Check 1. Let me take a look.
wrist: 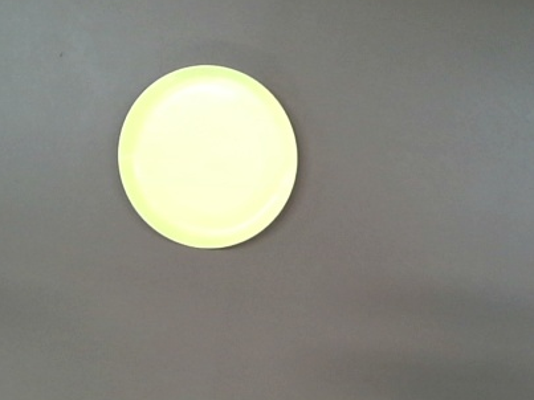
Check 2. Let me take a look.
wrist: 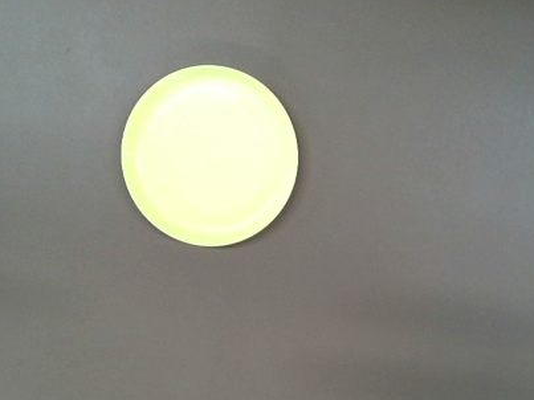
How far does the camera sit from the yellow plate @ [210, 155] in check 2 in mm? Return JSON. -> {"estimate_mm": 546}
